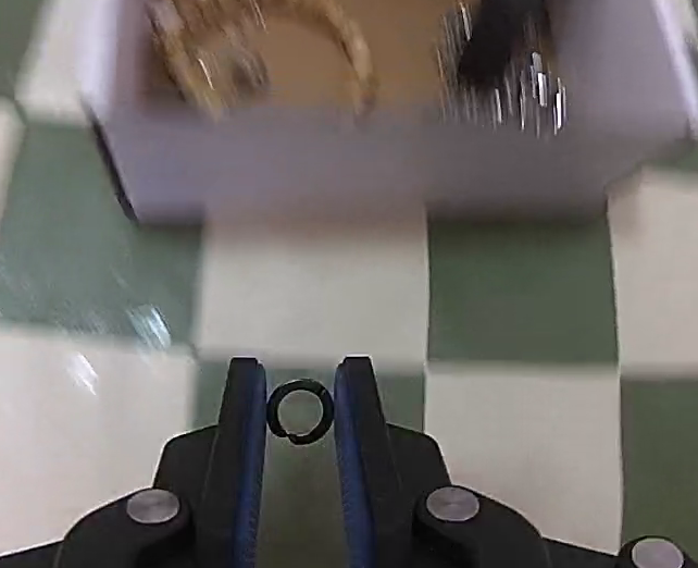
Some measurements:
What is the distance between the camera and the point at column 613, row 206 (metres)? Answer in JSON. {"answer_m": 0.245}
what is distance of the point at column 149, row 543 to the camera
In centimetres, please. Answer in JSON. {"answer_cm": 7.7}
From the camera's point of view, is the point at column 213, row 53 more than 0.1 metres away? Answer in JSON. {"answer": true}
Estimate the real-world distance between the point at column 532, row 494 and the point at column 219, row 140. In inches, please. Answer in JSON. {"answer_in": 6.0}
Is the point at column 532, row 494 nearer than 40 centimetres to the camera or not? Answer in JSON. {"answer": true}
